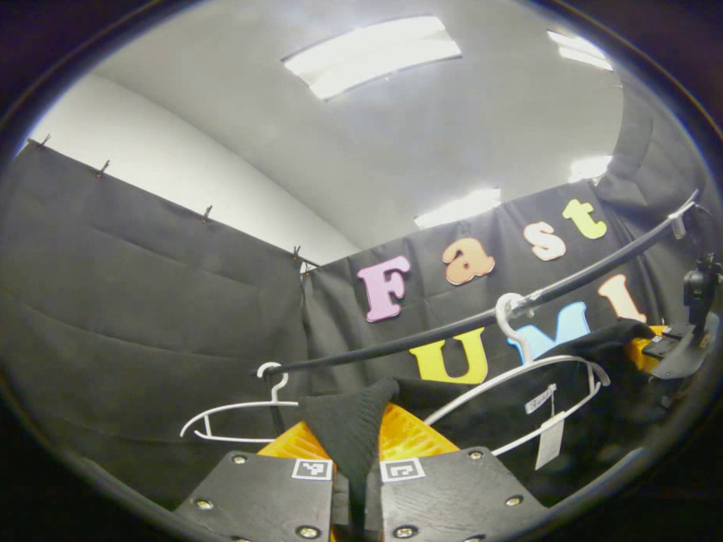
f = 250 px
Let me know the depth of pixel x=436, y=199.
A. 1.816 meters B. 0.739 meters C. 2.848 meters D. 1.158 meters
C
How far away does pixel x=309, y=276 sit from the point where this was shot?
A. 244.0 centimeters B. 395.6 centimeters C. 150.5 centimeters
C
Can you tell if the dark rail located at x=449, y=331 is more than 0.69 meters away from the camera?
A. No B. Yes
A
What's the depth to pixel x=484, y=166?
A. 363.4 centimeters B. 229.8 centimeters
B
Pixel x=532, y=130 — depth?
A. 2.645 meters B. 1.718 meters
B
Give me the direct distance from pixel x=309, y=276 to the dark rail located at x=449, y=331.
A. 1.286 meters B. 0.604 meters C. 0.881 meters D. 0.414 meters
A
